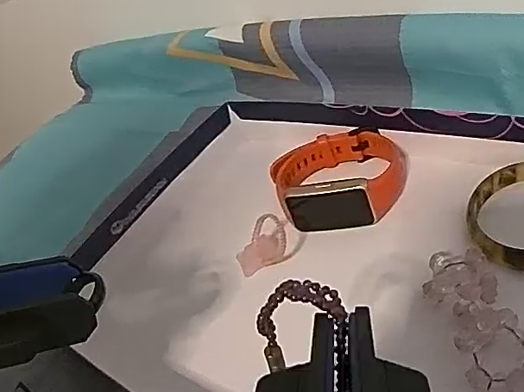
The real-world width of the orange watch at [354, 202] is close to 65 millimetres.
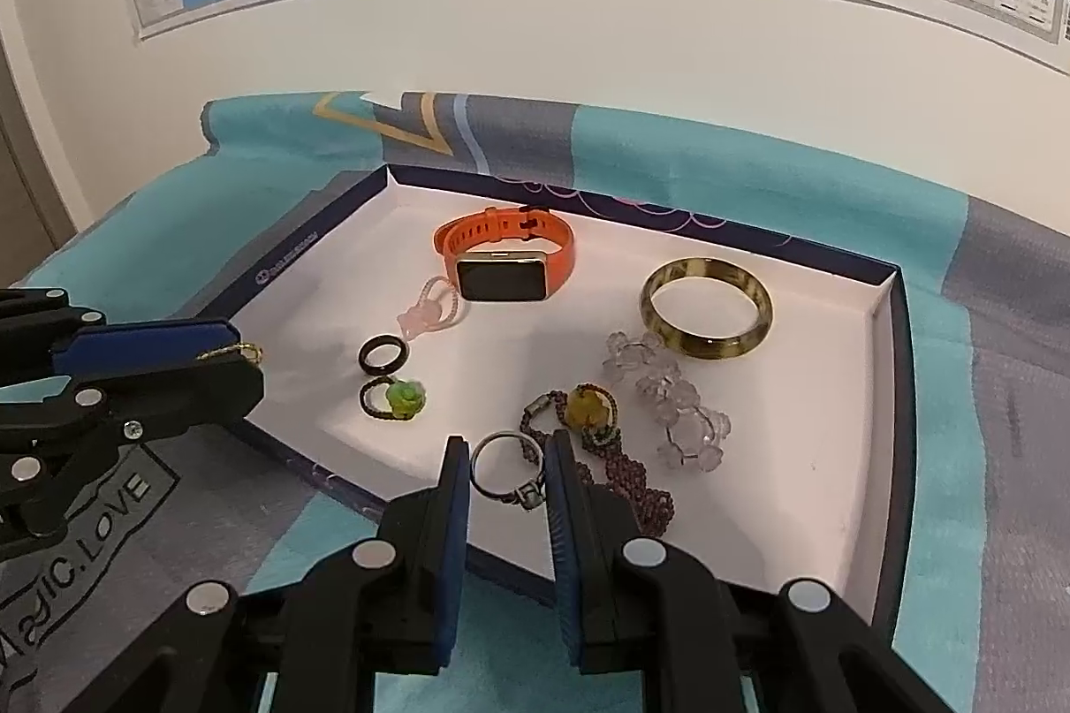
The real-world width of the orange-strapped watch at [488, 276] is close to 63 millimetres.
